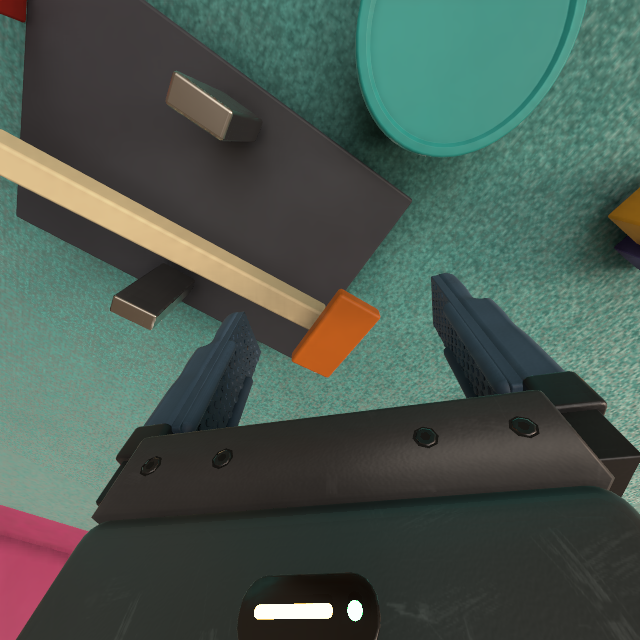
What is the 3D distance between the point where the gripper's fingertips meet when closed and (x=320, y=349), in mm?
41

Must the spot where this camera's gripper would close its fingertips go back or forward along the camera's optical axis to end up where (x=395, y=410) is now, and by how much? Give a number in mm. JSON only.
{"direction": "back", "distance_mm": 89}

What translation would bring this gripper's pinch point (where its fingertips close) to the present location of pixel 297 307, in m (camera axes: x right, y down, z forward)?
(-0.024, -0.006, 0.028)

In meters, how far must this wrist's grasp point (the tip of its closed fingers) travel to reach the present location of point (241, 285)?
0.06

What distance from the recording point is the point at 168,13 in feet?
0.61

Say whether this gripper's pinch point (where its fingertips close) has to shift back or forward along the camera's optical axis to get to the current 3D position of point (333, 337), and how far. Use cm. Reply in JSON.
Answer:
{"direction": "forward", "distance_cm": 2.9}

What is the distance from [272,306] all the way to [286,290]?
13 mm

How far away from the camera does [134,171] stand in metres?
0.21

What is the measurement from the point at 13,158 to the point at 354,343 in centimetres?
19.5

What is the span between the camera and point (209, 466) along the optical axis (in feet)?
0.21

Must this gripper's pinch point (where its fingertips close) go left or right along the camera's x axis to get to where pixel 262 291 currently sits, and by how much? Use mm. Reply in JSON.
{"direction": "left", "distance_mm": 44}

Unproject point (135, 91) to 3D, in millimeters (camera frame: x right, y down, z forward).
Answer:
(-119, -148, 188)

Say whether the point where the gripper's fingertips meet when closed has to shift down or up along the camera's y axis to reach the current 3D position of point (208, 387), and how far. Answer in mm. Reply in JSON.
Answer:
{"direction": "down", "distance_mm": 26}

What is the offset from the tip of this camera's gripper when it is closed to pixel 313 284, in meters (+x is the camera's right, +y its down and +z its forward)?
(-0.015, -0.029, 0.097)

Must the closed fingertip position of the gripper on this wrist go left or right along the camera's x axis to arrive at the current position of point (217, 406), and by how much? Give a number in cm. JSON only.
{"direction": "left", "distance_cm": 4.9}

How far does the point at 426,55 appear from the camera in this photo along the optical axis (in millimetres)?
144

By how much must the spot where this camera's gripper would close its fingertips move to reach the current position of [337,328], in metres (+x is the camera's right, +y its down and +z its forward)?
(0.001, 0.007, 0.025)

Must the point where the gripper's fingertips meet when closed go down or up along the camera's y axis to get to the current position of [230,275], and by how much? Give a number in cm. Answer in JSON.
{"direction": "up", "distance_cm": 2.5}

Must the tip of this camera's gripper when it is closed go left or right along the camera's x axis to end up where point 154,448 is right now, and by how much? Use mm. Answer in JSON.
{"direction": "left", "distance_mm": 50}
